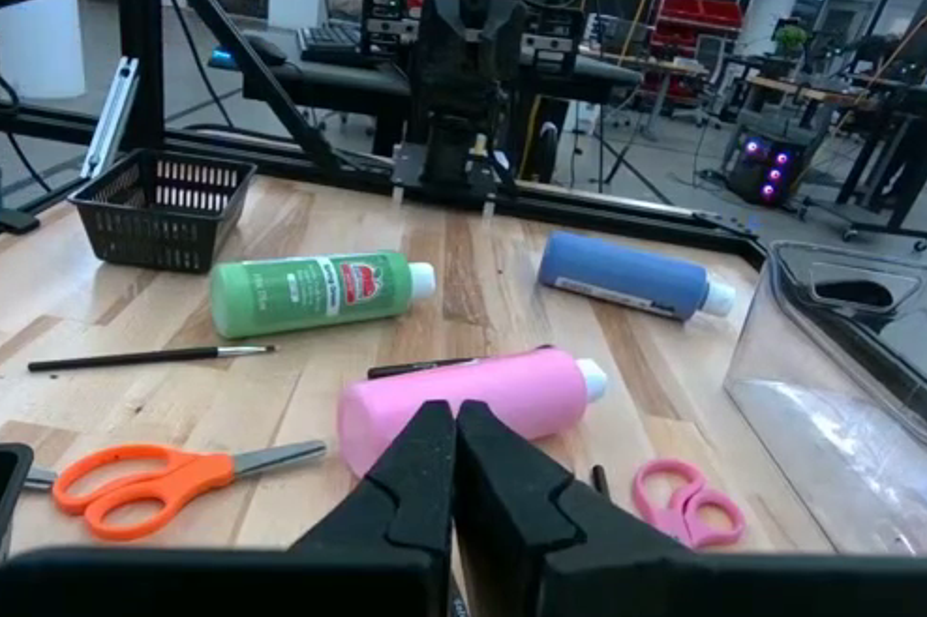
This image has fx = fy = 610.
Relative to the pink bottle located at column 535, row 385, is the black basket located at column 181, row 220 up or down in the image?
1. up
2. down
1
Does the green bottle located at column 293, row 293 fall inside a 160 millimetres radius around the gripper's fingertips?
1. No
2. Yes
1
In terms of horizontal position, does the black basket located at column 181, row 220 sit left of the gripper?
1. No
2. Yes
2
